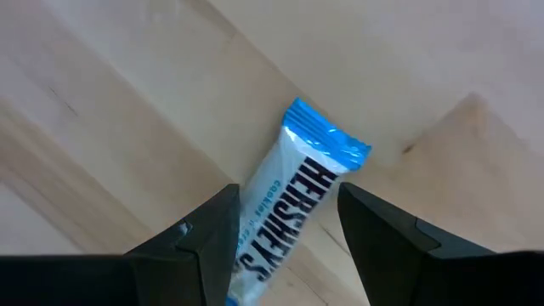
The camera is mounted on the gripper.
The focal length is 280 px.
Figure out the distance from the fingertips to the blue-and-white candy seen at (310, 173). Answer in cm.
1.5 centimeters
